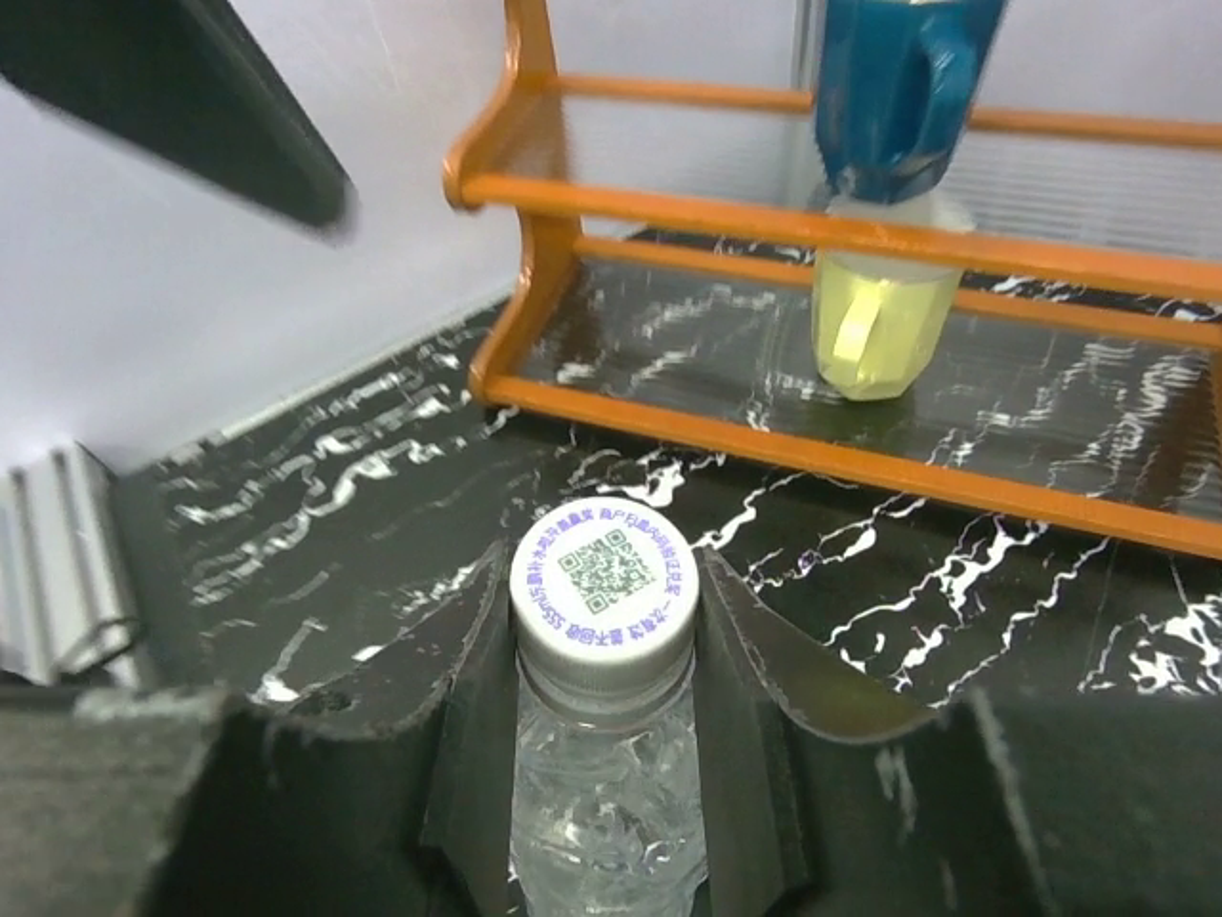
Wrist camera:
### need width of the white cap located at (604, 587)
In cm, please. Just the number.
2.6

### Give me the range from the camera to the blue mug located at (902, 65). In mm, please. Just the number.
319

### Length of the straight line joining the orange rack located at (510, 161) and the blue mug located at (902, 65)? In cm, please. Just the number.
24.0

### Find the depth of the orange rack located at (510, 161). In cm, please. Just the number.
46.5

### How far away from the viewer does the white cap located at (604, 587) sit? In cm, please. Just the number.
11.3

